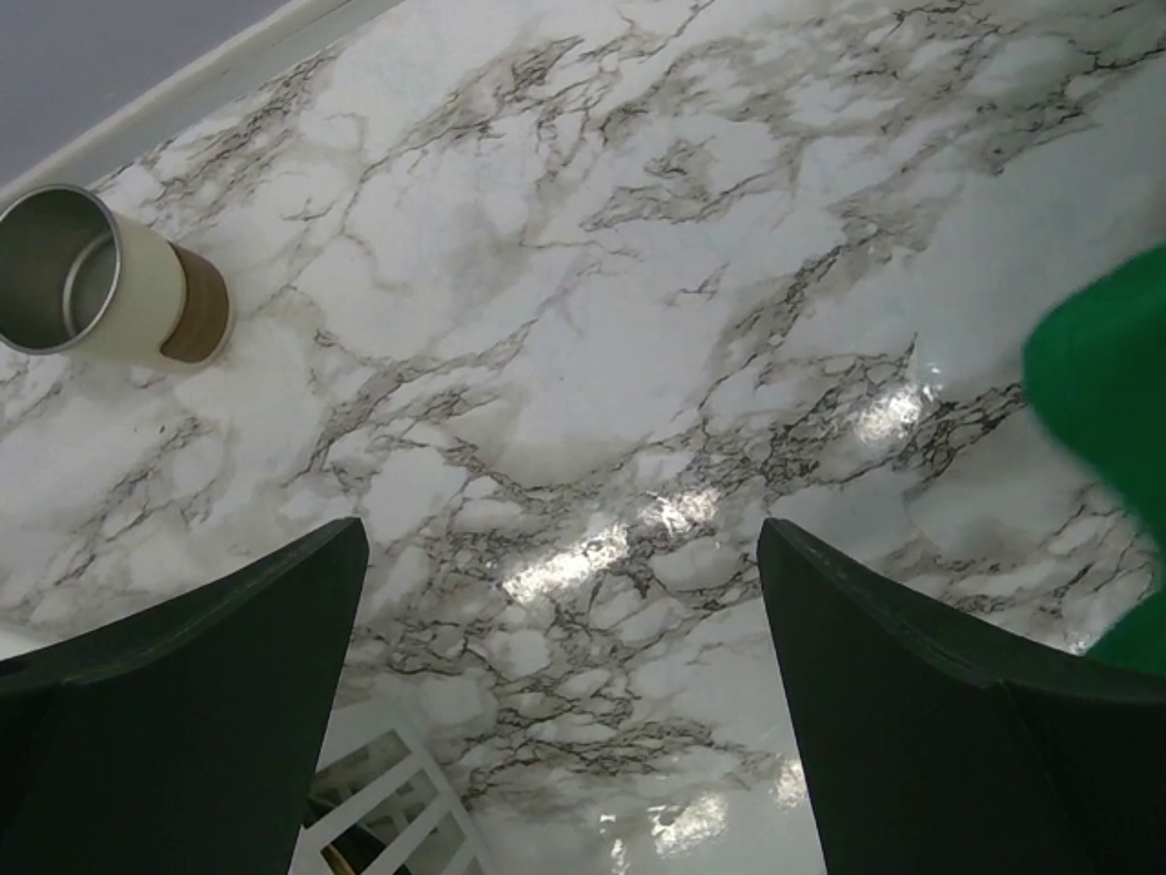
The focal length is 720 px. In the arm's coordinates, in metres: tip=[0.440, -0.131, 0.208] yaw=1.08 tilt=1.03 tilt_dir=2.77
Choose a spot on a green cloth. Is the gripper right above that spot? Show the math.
Green cloth: at (1095, 354)
Where the gripper would land: (656, 543)
Error right in the picture: about 0.184 m
Error up in the picture: about 0.076 m
Picture right, in the arm's axes = (cos(yaw), sin(yaw)) = (cos(1.08), sin(1.08)) = (0.471, 0.882)
Picture up, in the arm's axes = (-sin(yaw), cos(yaw)) = (-0.882, 0.471)
Move = error right * picture right + error up * picture up = 0.184 * (0.471, 0.882) + 0.076 * (-0.882, 0.471) = (0.020, 0.198) m
Goal = tip + move = (0.440, -0.131) + (0.020, 0.198) = (0.460, 0.067) m
Length of the move = sqrt(0.020^2 + 0.198^2) = 0.199 m
Lined up (within 0.02 m)? 0.199 >= 0.02, so no
